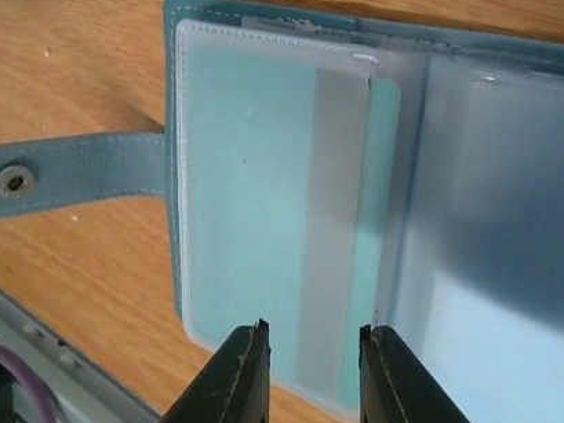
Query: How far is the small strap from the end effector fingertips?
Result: 9.6 cm, roughly.
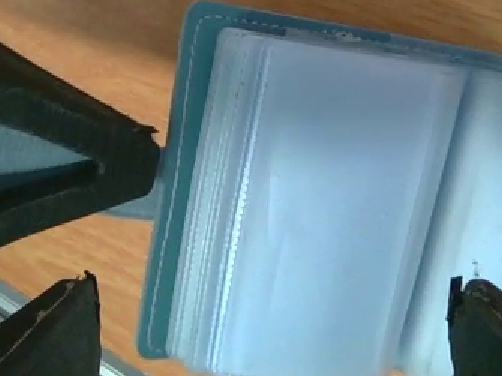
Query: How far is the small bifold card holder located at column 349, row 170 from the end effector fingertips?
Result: 6.3 cm, roughly.
